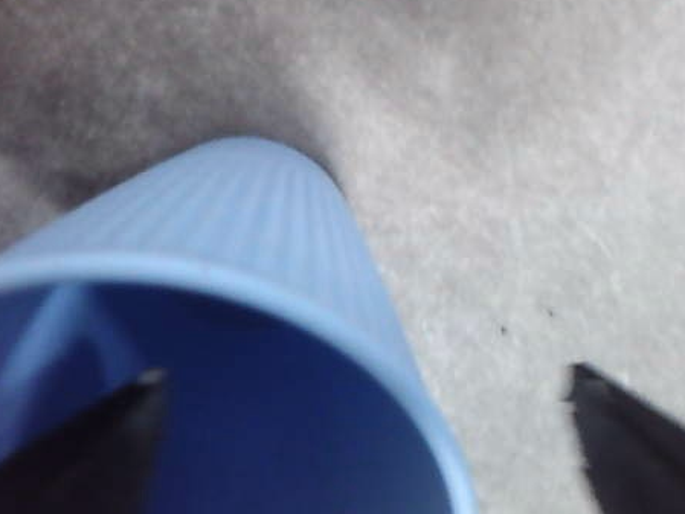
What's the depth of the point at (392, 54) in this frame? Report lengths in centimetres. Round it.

about 17 cm

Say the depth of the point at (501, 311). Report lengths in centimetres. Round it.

about 20 cm

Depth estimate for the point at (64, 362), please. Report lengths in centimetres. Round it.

about 14 cm

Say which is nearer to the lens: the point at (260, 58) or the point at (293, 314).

the point at (293, 314)

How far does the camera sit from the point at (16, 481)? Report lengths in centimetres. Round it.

about 9 cm

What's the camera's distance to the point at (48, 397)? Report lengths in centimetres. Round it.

about 13 cm

